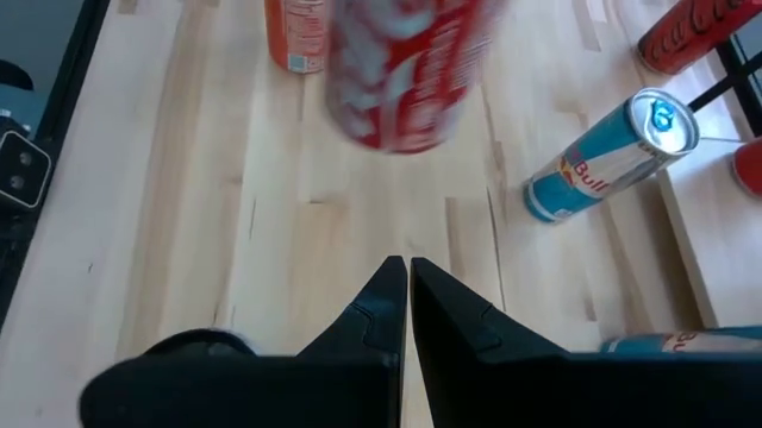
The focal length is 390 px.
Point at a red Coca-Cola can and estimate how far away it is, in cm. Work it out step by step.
Location: (747, 159)
Edge pixels: (747, 144), (747, 192)
Apparent span = 192 - 144 = 48 px
Physical span ~ 4.5 cm
Distance = focal length * physical span / apparent span = 390 * 4.5 / 48 = 36.6 cm
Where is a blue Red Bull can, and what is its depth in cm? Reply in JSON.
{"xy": [644, 136], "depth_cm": 24.4}
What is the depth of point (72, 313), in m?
0.26
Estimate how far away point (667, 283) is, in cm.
36.3
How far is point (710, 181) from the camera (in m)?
0.36
